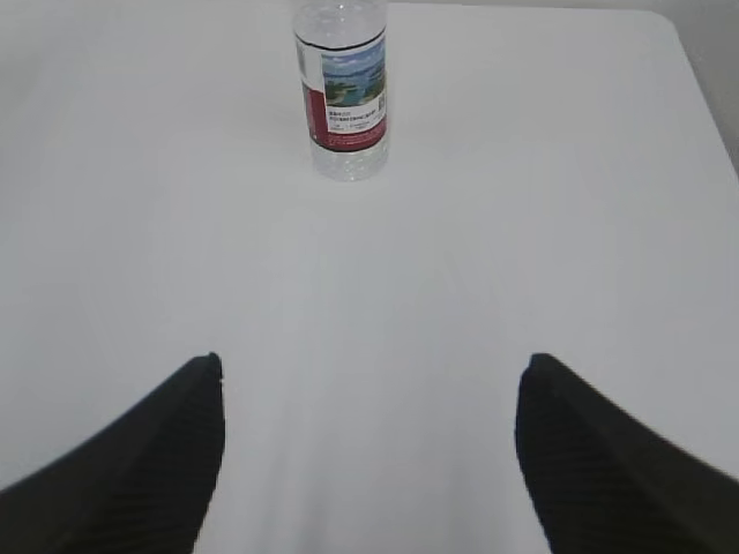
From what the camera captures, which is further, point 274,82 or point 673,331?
point 274,82

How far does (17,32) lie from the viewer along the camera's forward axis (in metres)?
0.591

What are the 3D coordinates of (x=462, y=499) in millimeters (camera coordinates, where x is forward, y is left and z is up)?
(317, -50, -135)

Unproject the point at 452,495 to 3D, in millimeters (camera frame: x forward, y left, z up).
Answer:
(318, -45, -134)

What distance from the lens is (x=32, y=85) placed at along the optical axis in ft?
1.772

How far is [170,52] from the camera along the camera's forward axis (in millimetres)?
569

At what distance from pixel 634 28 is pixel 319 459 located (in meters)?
0.529

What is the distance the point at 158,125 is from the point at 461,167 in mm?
269

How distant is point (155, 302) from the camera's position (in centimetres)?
39.7

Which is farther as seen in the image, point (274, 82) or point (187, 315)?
point (274, 82)

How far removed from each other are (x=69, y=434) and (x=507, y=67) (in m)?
0.474

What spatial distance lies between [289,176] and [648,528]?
42.2cm

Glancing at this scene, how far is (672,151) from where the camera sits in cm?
48.0

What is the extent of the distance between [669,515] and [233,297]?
357mm

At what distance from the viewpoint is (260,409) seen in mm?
349

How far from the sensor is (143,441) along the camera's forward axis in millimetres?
82

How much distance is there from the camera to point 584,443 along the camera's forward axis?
0.088m

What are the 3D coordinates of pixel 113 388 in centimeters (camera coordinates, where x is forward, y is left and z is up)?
(35.9, 16.3, -8.3)

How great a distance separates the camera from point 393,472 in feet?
1.067

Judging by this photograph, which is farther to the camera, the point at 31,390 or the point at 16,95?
the point at 16,95

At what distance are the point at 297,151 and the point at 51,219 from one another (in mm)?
199
